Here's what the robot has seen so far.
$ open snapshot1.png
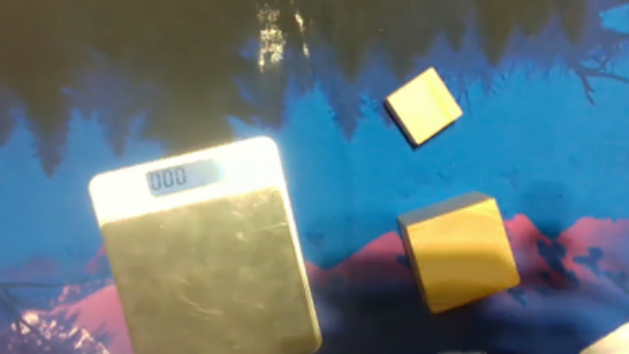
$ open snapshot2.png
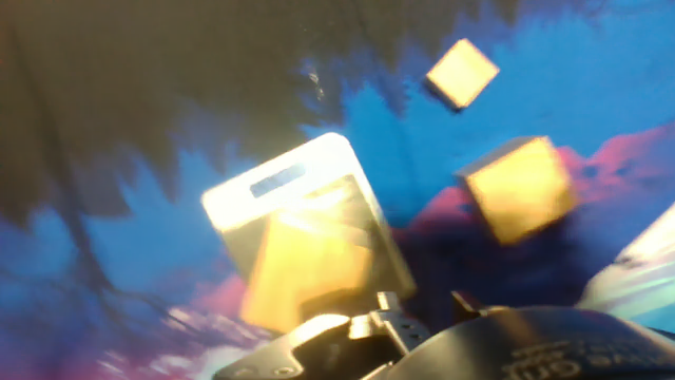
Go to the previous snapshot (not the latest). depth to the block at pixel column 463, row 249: 37.3 centimeters.
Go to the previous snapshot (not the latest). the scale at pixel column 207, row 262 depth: 40.8 centimeters.
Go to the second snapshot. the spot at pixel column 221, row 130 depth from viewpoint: 33.2 centimeters.
